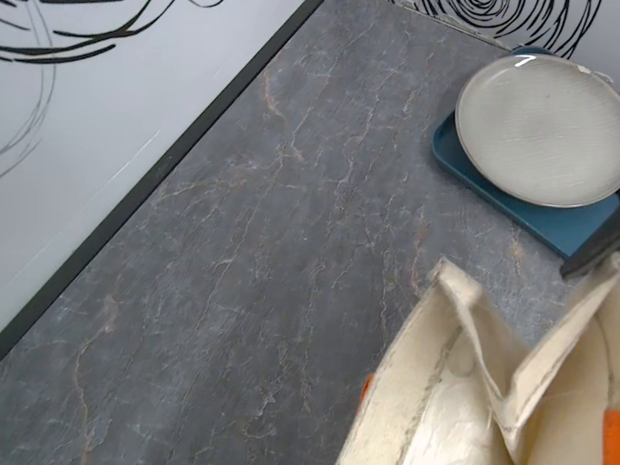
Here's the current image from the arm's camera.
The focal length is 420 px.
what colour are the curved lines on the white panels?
mostly black
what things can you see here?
a plate, a tray, an open bag-like thing, a veined stone-look surface and some panels with swirly patterns.
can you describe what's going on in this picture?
it's a view looking down at a dark grey, marble-look surface with pale veins. a round plate sits on a blue tray at the upper right, and a cream-coloured bag-like thing with bits of orange is at the lower right. along the edges there are white panels with black swirly lines.
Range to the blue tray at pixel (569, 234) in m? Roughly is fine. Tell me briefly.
Roughly 0.39 m from the viewpoint.
